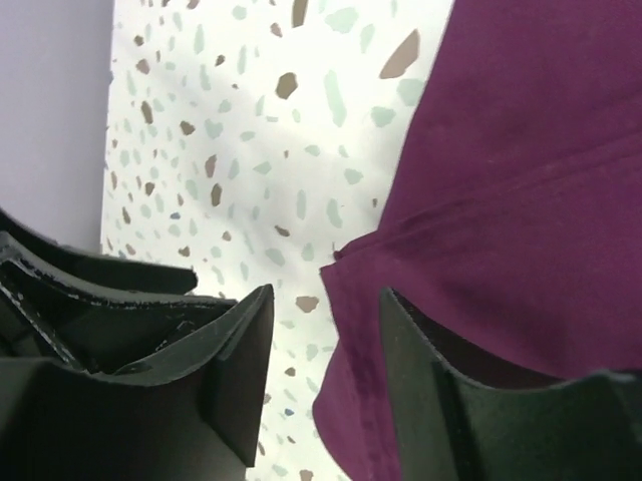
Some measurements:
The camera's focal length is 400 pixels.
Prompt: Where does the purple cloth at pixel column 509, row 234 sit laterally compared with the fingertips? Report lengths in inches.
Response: right 3.0

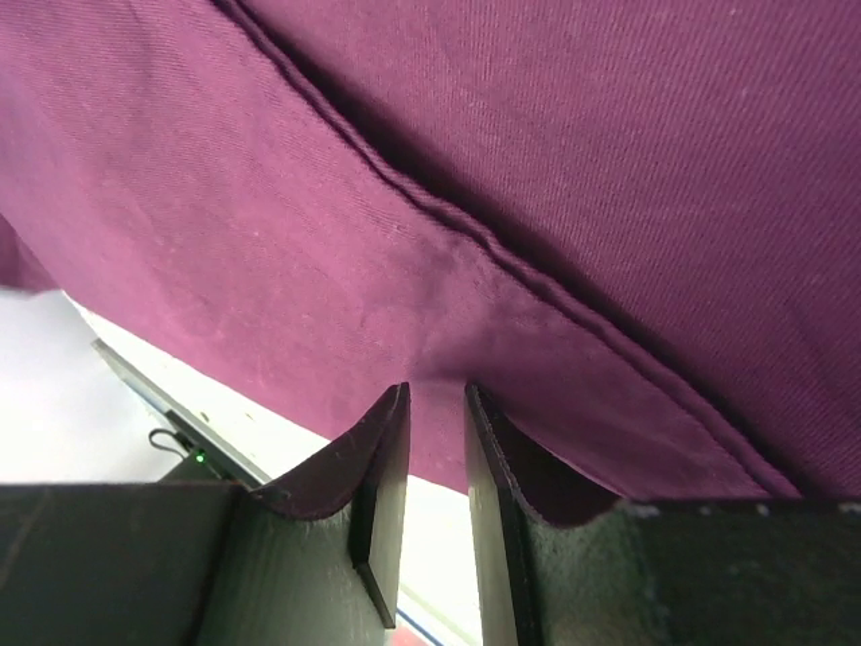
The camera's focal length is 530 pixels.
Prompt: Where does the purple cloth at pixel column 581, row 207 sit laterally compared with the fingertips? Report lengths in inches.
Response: right 1.0

